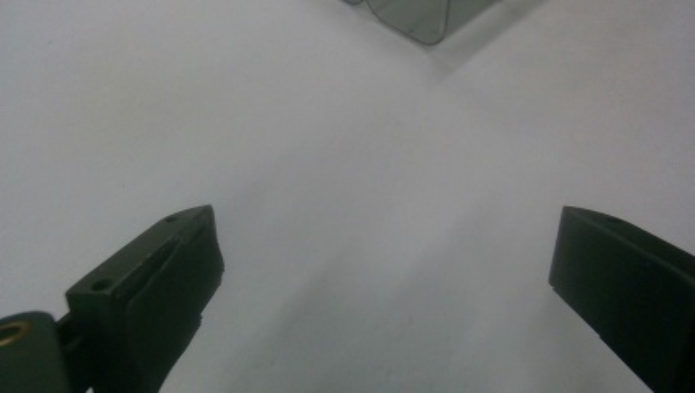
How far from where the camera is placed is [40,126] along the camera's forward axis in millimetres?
196

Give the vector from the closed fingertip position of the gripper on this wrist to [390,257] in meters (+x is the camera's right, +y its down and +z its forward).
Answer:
(0.007, 0.016, 0.023)

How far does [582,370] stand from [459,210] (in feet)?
0.216

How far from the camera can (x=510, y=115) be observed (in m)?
0.163

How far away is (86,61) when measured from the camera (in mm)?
222

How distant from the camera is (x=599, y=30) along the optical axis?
184mm

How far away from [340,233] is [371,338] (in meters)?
0.042

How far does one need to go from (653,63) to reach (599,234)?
0.149 metres

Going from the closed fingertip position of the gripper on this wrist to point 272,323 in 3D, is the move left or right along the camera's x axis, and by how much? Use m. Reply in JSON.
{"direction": "left", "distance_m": 0.037}

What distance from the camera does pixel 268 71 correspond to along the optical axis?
19.8 centimetres

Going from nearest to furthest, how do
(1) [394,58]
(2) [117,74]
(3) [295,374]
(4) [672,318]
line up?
(4) [672,318] < (3) [295,374] < (1) [394,58] < (2) [117,74]

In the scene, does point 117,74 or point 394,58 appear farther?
point 117,74

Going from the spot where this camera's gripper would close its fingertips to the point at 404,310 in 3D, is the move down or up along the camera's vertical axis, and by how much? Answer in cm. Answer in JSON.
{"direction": "down", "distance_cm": 3.3}

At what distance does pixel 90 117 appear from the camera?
19.5 cm

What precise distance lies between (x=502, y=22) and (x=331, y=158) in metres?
0.127

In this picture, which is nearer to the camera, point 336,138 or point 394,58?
point 336,138

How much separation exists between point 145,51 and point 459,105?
0.193m

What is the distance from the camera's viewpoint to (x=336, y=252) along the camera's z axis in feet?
0.460

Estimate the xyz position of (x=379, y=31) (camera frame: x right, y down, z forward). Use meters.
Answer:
(0.018, -0.095, 0.203)

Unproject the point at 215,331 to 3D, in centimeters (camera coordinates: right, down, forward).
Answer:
(-4.9, 5.0, 13.0)

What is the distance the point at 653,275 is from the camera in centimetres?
6.5

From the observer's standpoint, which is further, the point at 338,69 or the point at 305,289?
the point at 338,69

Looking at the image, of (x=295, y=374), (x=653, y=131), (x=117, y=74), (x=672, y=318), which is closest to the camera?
(x=672, y=318)

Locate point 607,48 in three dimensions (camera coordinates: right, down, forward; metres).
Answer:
(0.131, -0.075, 0.178)

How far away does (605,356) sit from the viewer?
0.113m

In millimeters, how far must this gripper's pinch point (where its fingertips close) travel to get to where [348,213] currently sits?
36

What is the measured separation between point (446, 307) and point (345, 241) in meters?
0.045
